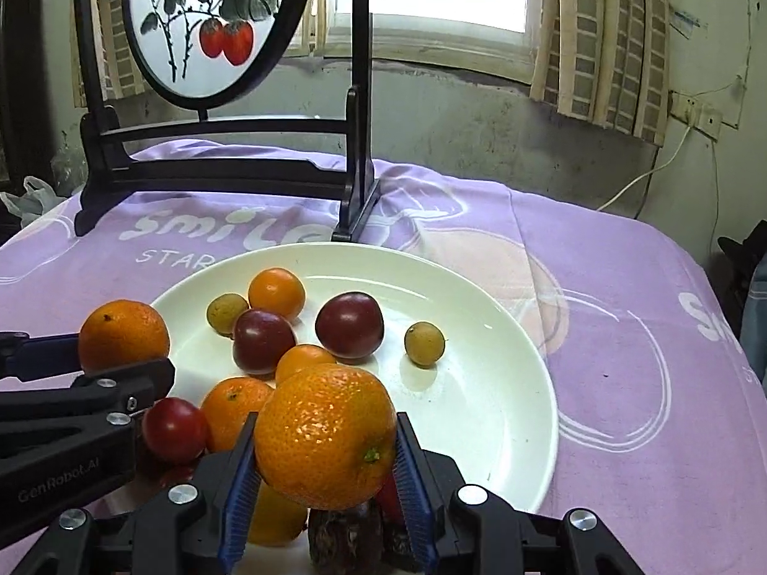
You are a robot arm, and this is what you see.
Operator: Does the orange at (325, 430) measure over 8.1 cm across?
Robot: nope
Operator: From the camera's view, to reach the orange at (325, 430), which way must the small red tomato at (177, 428) travel horizontally?
Robot: right
Operator: I need the white plate at (483, 408) at the orange at (325, 430). Do I move it left or right in the picture?
Robot: left
Operator: would the orange-yellow fruit at (235, 397) travel farther from the camera or closer to it on its way to the orange at (325, 430)?
Robot: closer
Operator: Hey, how would you shift the orange-yellow fruit at (235, 397) so it ends up where the small red tomato at (177, 428) is? Use the camera's left/right, up/down and forward/back. Answer in centimetres.
Robot: left 2.0, then down 1.0, then back 2.4
Operator: quick depth q: does the white plate at (483, 408) need to go farther from the cam or closer to the cam to get to the orange at (325, 430)?
Robot: closer
